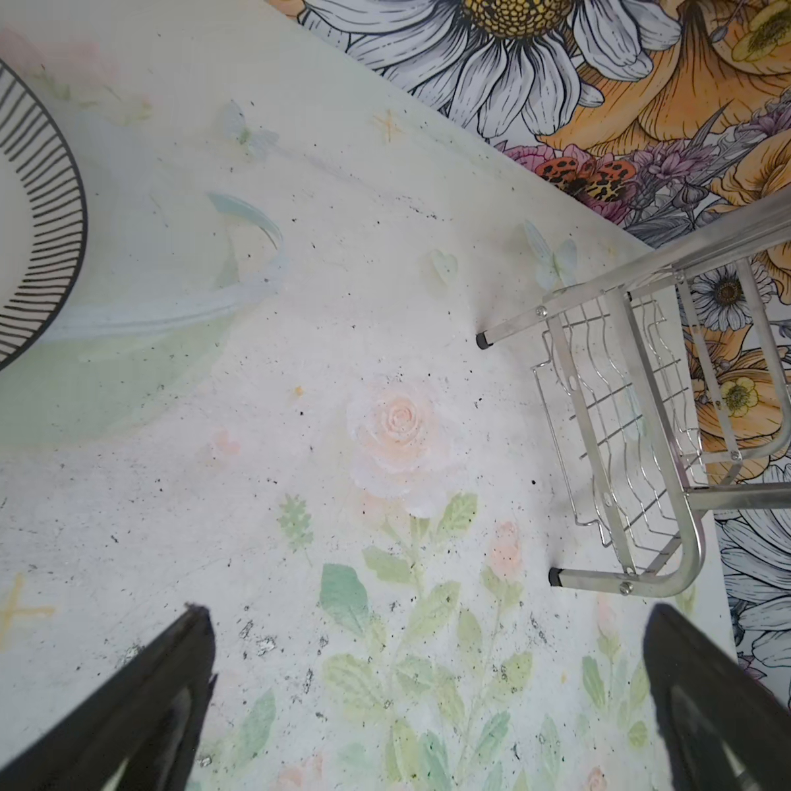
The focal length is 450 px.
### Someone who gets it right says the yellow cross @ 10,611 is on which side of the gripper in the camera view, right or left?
left

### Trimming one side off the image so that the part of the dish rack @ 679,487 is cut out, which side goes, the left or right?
right

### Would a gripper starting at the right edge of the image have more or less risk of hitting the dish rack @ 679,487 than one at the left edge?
more

